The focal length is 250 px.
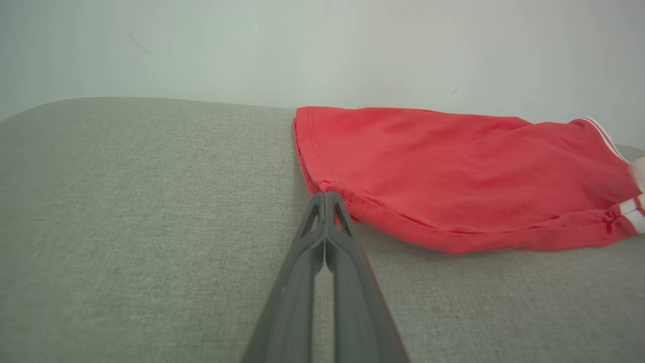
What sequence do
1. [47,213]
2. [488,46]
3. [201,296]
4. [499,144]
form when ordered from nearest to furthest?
[201,296] < [47,213] < [499,144] < [488,46]

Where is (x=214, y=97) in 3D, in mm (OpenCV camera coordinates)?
(-192, -138, 442)

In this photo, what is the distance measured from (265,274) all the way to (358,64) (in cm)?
39.2

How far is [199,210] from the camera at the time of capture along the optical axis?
159 millimetres

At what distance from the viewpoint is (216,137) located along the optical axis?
0.227 m

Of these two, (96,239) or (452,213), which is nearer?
(96,239)

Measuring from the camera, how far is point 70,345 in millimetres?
99

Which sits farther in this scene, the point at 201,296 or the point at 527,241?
the point at 527,241

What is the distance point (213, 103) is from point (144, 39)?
203 mm

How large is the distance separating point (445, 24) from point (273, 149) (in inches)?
14.78

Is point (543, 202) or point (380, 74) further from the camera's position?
point (380, 74)

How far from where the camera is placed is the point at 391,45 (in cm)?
40.7

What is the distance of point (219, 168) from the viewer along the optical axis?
0.193 metres

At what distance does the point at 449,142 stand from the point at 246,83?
0.341 m

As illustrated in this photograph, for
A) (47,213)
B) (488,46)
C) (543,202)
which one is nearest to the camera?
(47,213)

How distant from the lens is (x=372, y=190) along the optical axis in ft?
0.606

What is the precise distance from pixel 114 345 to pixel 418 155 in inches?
9.78

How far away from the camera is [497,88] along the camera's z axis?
1.544ft

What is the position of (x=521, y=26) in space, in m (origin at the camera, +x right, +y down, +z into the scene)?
(0.346, -0.252, 0.400)

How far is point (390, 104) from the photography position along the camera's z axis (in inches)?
18.77

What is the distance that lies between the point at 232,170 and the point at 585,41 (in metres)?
0.654

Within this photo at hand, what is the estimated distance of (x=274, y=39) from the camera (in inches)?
15.28

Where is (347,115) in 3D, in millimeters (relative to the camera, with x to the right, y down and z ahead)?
(31, -64, 273)
